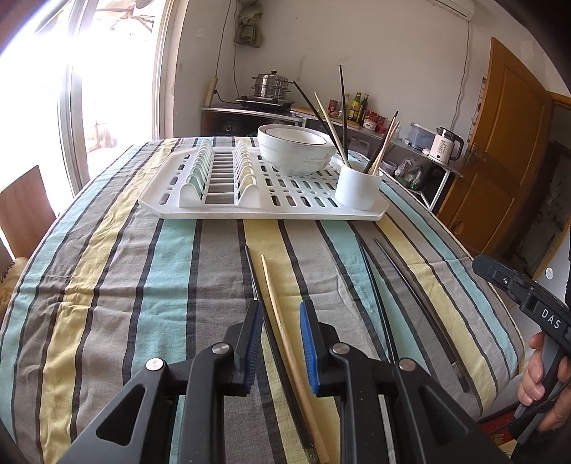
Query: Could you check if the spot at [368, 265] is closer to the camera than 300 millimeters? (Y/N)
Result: Y
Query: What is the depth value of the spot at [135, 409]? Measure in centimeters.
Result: 4.5 centimeters
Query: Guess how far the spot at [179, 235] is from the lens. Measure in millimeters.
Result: 234 millimeters
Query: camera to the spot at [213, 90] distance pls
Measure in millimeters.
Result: 1187 millimeters
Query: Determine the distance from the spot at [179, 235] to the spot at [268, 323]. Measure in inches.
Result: 5.7 inches
